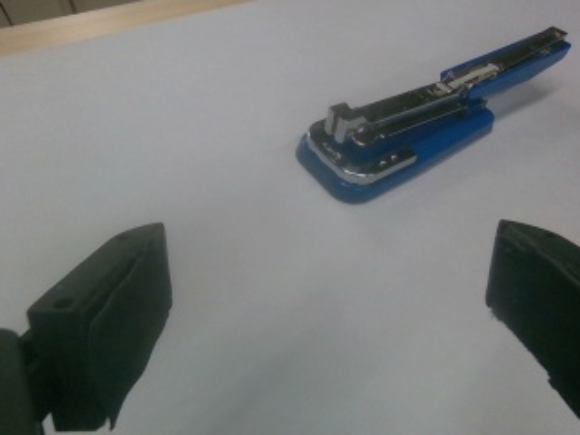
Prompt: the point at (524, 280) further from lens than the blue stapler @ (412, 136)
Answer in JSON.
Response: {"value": false}

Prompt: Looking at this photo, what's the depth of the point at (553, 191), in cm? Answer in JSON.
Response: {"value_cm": 23.2}

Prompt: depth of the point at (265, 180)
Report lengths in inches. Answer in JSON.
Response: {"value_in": 8.8}

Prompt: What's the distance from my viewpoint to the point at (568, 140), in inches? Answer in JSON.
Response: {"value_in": 10.4}

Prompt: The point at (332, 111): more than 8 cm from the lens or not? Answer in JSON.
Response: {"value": true}

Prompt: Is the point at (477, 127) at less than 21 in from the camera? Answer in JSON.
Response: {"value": true}

